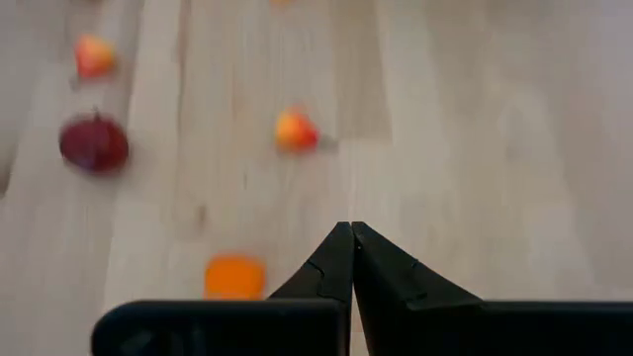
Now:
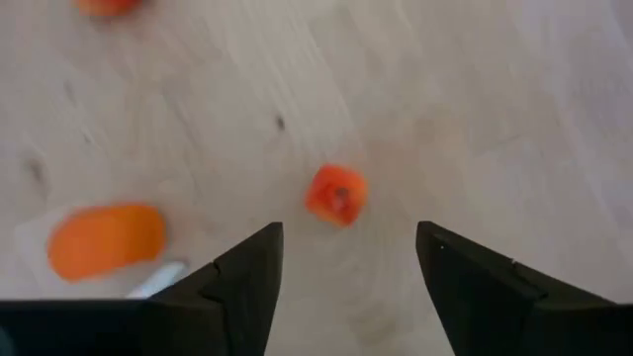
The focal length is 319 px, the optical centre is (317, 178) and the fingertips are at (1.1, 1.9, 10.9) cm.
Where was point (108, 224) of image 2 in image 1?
[238, 270]
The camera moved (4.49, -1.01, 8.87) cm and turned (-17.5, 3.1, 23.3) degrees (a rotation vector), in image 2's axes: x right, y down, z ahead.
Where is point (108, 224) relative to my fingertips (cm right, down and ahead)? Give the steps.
In image 1: (238, 270)
Lens distortion: small
With the camera's turn undone = (238, 270) rotated by (17.5, -3.1, -23.3) degrees = (247, 199)
Parallax in x = 247 - 108 = 139 px
Pixels from centre = 247 - 317 = -70 px
Depth = (focal length · move right - pixels from centre · move ahead) / parallax = (319 · 4.49 - (-70) · 8.87) / 139 = (1432.31 - (-620.9)) / 139 = 2053.21 / 139 = 14.8 cm
Right of the camera ≈ -9.9 cm
Down from the camera ≈ 2.2 cm
Offset = (right, down, depth) - fingertips = (-9.9, 2.2, 14.8) - (1.1, 1.9, 10.9) = (-11.0, 0.3, 3.9) cm
Is that point where the fingertips would close? no
